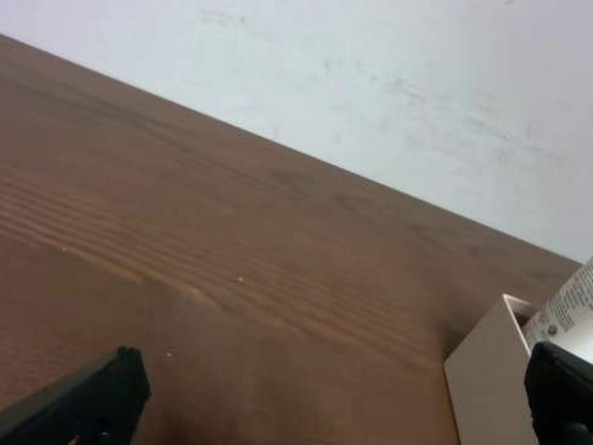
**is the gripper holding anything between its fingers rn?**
No, there's nothing held between the fingers.

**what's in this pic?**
A dark brown wood-grain surface against a white wall, with an open light-colored box holding a white printed item at the right and black gripper fingers at the bottom corners.

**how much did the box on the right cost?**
Can't tell the box's price from the photo.

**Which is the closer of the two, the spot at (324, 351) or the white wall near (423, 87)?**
spot at (324, 351)

